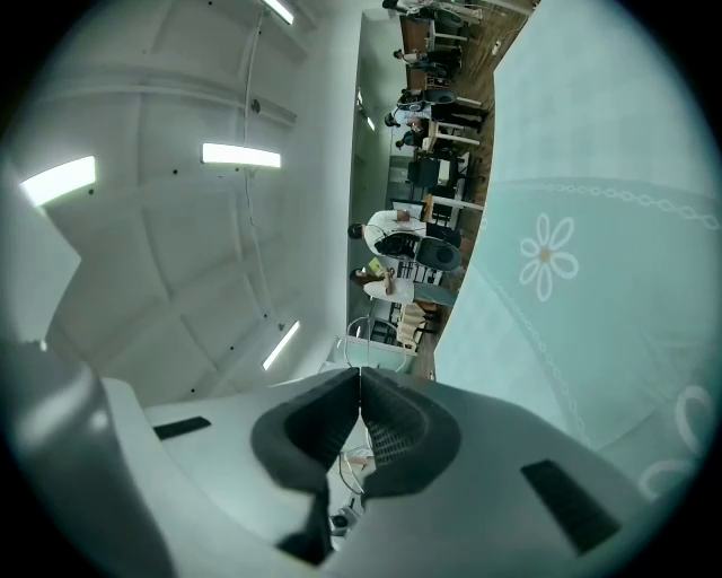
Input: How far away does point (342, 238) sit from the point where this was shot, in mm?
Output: 3534
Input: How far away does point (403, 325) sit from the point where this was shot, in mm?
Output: 2760
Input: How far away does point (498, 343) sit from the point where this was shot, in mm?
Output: 313
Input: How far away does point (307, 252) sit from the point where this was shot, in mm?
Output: 3818
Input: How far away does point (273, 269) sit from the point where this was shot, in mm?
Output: 3599
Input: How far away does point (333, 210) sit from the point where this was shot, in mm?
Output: 3281
